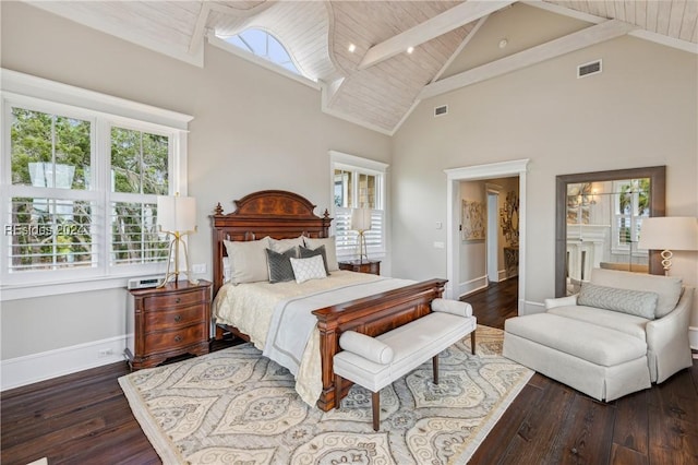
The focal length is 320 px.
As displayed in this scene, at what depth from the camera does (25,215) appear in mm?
2857

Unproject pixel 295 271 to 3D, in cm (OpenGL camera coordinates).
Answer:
(-65, -47, -384)

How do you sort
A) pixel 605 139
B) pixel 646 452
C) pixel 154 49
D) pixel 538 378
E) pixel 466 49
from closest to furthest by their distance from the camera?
1. pixel 646 452
2. pixel 538 378
3. pixel 154 49
4. pixel 605 139
5. pixel 466 49

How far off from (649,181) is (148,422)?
18.8 ft

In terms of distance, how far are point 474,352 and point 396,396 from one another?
1.29 metres

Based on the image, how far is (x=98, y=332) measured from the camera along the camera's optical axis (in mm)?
3256

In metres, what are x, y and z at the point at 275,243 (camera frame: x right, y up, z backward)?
(-0.98, -0.15, -4.23)

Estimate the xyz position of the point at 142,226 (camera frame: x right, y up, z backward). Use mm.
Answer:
(-2284, 66, -3523)

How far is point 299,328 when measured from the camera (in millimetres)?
2629

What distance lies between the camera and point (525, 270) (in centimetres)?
496

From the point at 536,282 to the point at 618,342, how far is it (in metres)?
2.28

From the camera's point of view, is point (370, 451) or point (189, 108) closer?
point (370, 451)

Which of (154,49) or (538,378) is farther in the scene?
(154,49)

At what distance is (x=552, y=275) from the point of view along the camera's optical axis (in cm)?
471

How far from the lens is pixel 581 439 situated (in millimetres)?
2146

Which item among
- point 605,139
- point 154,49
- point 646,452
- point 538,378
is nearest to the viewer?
point 646,452

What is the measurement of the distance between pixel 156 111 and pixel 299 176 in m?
2.08

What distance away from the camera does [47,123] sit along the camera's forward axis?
2.98 m

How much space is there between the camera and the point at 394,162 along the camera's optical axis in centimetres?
660

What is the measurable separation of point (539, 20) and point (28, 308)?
7170 millimetres

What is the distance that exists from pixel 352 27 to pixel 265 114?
1706mm

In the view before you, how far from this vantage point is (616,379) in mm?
2580

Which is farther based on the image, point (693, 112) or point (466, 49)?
point (466, 49)
